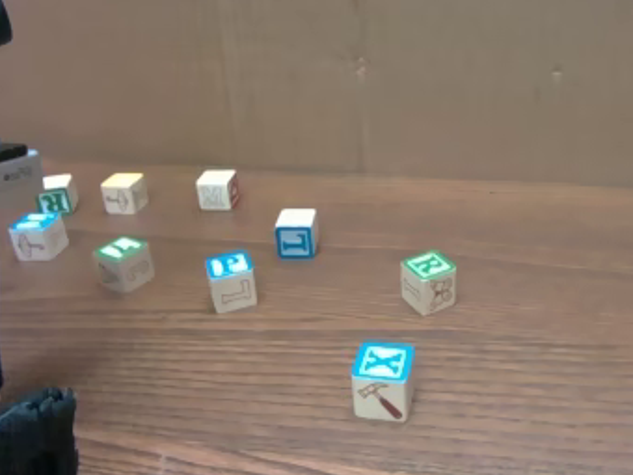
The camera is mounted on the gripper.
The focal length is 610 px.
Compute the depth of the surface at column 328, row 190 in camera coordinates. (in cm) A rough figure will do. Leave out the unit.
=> 62
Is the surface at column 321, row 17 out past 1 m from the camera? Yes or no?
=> no
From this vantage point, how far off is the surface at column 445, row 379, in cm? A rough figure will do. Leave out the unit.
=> 36
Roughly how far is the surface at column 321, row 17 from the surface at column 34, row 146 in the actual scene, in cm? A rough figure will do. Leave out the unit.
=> 41
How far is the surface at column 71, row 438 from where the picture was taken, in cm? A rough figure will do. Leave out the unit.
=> 10
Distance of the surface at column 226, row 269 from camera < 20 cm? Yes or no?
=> no
